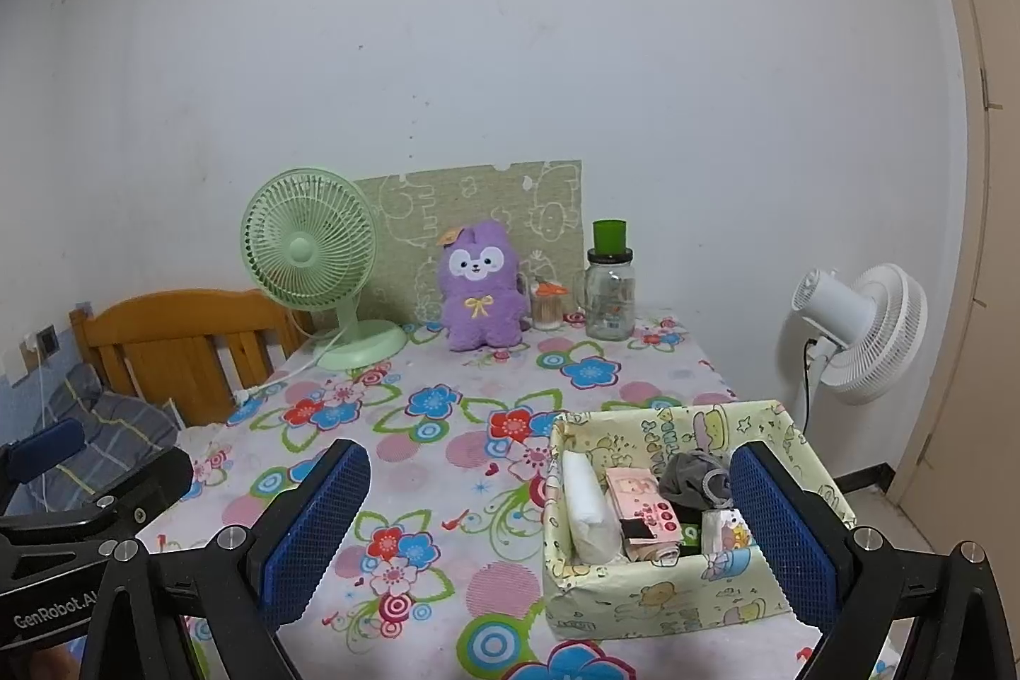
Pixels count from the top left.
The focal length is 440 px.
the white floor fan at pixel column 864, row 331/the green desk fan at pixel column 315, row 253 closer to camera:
The green desk fan.
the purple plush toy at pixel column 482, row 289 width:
12.9 cm.
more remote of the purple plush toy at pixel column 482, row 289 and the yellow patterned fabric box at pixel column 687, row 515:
The purple plush toy.
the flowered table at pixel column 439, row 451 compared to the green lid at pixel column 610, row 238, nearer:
The flowered table.
